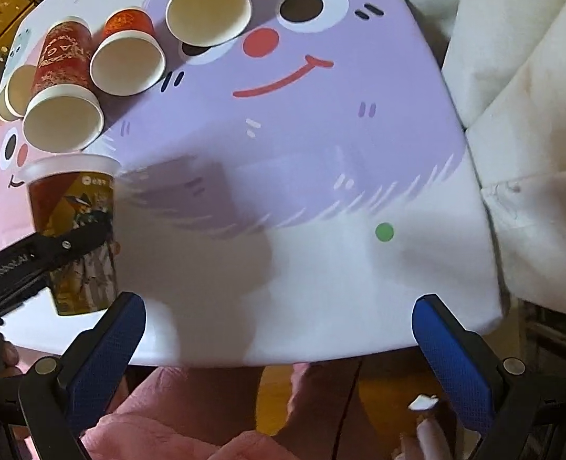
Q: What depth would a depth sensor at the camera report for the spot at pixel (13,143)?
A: 36.4 cm
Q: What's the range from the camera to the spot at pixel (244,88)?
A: 25.6 cm
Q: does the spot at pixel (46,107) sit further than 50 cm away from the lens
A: no
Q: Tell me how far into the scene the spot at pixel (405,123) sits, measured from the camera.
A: 21.8 cm
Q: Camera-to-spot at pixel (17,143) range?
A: 36.0 cm
